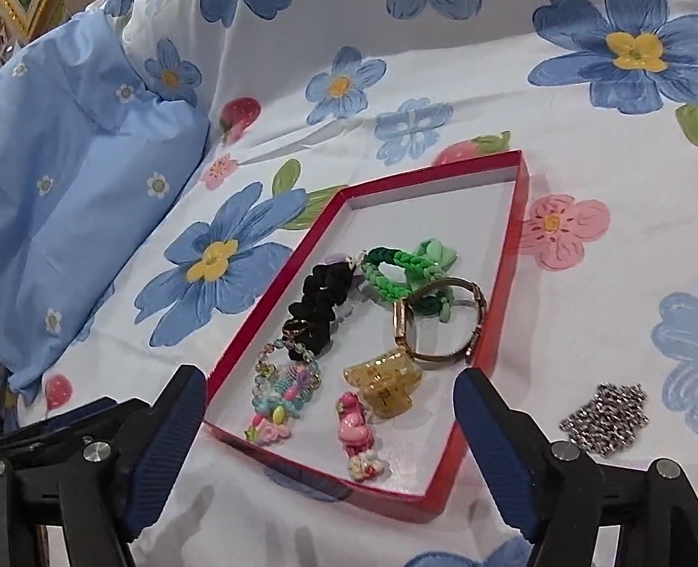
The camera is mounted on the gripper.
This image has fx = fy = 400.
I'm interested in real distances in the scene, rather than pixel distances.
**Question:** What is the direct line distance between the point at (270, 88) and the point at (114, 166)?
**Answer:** approx 13.3 inches

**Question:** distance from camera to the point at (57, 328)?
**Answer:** I'd estimate 20.9 inches.

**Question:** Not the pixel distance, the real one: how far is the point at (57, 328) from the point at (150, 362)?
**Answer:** 11.5 inches or so.

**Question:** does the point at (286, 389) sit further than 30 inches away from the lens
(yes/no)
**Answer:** No

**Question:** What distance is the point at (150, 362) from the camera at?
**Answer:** Somewhere near 15.8 inches.

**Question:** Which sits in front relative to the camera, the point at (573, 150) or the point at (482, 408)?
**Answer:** That would be the point at (482, 408).

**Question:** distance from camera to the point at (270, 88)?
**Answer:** About 24.8 inches from the camera.

